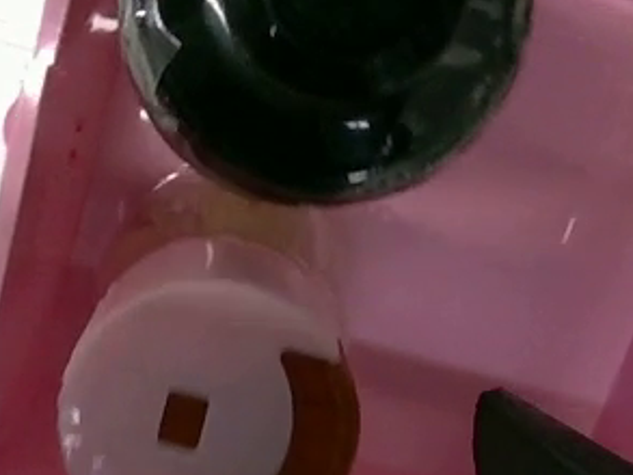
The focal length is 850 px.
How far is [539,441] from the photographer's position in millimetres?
115

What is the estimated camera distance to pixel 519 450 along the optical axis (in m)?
0.123

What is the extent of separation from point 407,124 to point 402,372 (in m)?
0.138

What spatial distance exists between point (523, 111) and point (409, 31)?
13.2 cm

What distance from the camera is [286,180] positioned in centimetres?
12.0

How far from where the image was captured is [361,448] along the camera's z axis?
0.805ft

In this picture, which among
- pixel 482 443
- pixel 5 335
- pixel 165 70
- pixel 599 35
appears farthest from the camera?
pixel 599 35

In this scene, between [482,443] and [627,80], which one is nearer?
[482,443]

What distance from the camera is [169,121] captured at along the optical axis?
11.8cm

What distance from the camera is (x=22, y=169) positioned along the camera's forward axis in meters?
0.152

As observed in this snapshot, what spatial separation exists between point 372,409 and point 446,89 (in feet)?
0.479

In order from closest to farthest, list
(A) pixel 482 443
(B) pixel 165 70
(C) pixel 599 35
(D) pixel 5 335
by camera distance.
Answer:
(B) pixel 165 70
(A) pixel 482 443
(D) pixel 5 335
(C) pixel 599 35

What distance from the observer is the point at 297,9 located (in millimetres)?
106

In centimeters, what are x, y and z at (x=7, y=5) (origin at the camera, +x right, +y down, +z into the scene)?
(-8.0, -6.0, 21.7)

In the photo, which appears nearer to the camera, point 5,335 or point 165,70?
point 165,70

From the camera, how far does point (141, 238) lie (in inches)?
8.43

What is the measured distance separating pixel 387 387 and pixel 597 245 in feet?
0.231

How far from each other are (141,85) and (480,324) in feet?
0.494

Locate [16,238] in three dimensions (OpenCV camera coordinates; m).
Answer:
(-0.057, 0.000, 0.157)

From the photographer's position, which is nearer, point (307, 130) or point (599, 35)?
point (307, 130)

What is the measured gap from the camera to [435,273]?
23.8cm

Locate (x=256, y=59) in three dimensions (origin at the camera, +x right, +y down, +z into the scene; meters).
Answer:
(-0.008, -0.023, 0.110)
